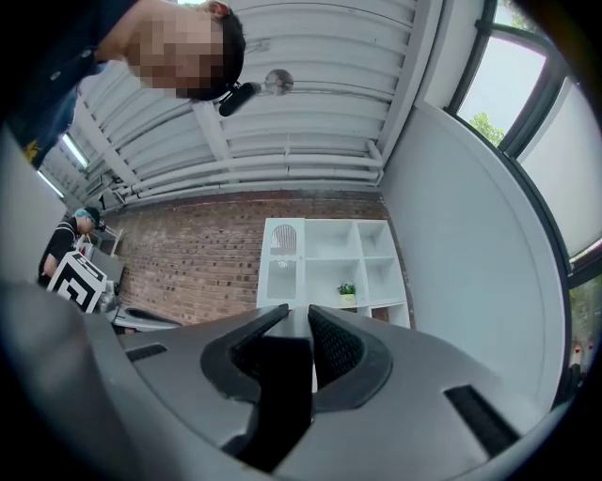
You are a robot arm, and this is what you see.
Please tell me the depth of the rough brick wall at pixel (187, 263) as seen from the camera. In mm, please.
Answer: 1251 mm
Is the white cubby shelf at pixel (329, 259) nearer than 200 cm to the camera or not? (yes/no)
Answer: Yes
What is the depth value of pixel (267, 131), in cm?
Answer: 134.1 cm
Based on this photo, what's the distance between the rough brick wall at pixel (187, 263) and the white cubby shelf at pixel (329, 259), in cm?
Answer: 142.3 cm
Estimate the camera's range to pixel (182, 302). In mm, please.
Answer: 1075 mm
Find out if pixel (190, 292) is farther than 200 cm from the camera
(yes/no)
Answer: No
